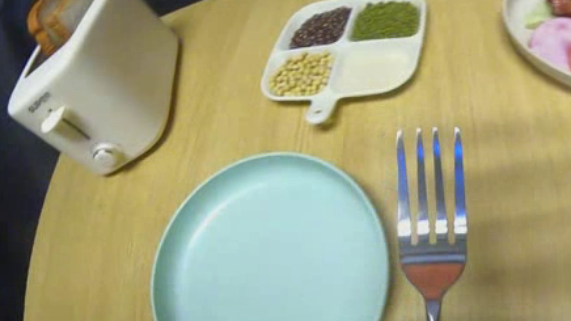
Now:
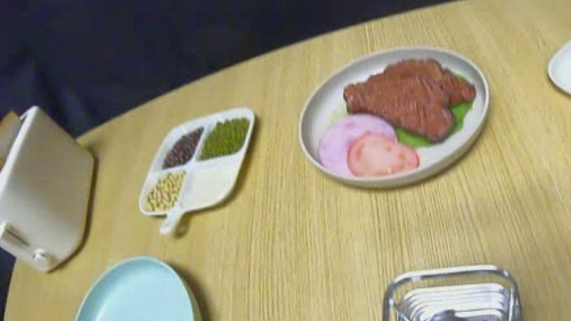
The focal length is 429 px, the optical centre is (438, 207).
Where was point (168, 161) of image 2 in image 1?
[299, 41]
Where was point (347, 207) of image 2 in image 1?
[570, 115]
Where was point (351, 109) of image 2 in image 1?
[558, 11]
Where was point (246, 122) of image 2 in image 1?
[413, 6]
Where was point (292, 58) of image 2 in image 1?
out of view
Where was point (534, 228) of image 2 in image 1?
out of view
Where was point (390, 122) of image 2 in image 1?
out of view
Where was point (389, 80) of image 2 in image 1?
out of view
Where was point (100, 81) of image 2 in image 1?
out of view
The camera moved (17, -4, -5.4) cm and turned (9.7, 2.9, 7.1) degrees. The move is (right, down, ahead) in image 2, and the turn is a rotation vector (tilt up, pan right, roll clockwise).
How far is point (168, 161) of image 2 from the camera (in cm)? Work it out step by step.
Same point in image 1: (299, 41)
Lens distortion: too large to triangulate
Estimated depth ~ 49.0 cm
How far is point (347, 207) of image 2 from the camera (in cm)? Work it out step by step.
Same point in image 1: (570, 115)
Lens distortion: too large to triangulate
Estimated depth ~ 40.2 cm
